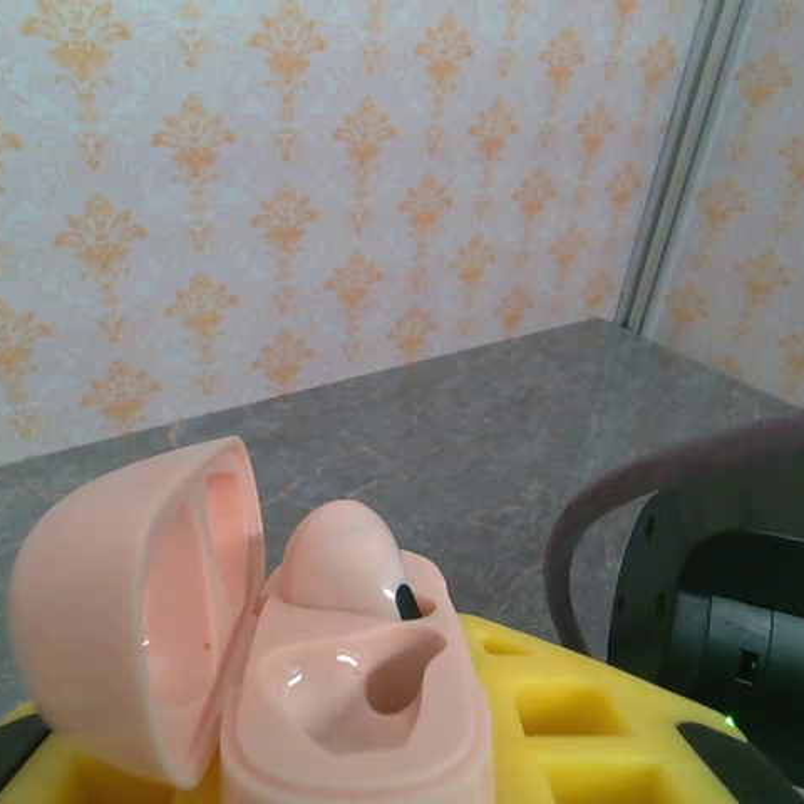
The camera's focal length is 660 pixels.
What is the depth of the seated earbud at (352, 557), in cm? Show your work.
Real span ≈ 1.4 cm
Edge pixels: (287, 548), (403, 564)
Span in pixels = √((403 - 287)² + (564 - 548)²) = 117 px
Depth = focal length × real span / span in pixels = 660 × 1.4 / 117 = 7.9 cm
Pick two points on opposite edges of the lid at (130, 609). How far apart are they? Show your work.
Real span ≈ 3.1 cm
Edge pixels: (85, 748), (183, 449)
Span in pixels = √((183 - 85)² + (748 - 449)²) = 315 px
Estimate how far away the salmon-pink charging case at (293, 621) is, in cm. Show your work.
Real span ≈ 4.5 cm
Edge pixels: (10, 621), (458, 621)
Span in pixels = 458 - 10 = 448 px
Depth = focal length × real span / span in pixels = 660 × 4.5 / 448 = 6.6 cm
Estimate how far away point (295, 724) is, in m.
0.063
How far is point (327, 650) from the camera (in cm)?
6.9
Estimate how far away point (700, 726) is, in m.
0.064
